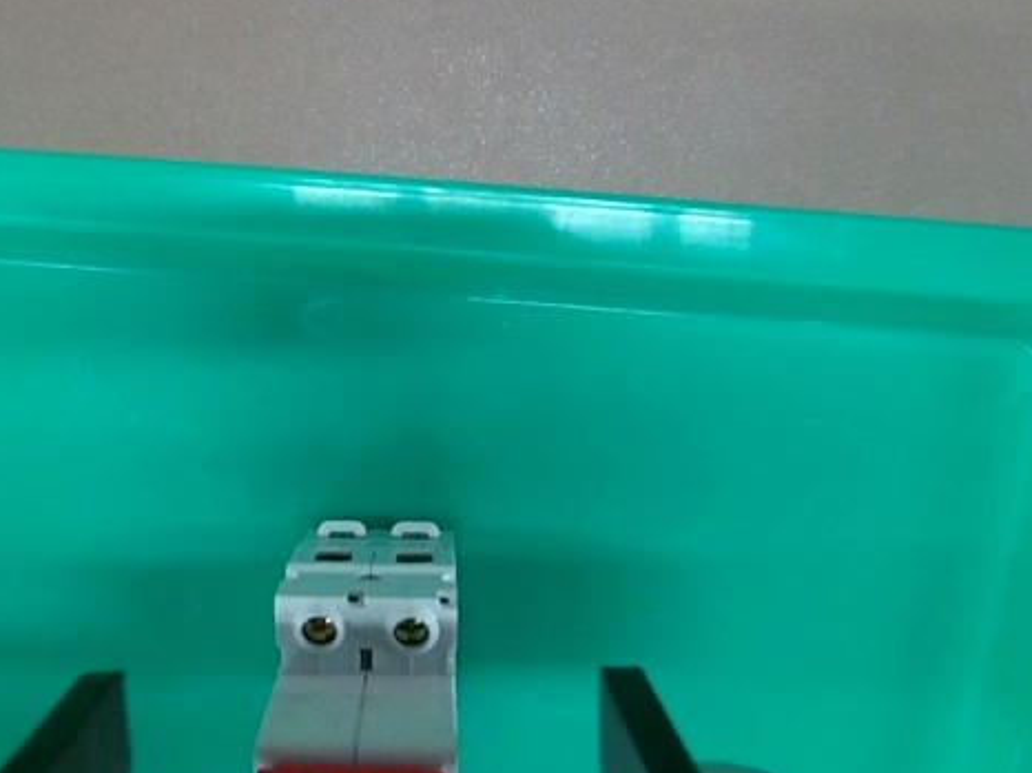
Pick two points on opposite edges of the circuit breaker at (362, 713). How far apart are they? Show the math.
True size: about 3.4 cm
Edge pixels: (266, 713), (455, 713)
Size in the image = 455 - 266 = 189 px
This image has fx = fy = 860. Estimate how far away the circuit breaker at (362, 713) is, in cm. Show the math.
Depth = focal length * true size / size in the image = 860 * 3.4 / 189 = 15.5 cm
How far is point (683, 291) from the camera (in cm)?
18.0
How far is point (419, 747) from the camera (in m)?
0.15
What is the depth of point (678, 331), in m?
0.20
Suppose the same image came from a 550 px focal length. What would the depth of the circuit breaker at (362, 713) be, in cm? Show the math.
Depth = focal length * true size / size in the image = 550 * 3.4 / 189 = 9.9 cm
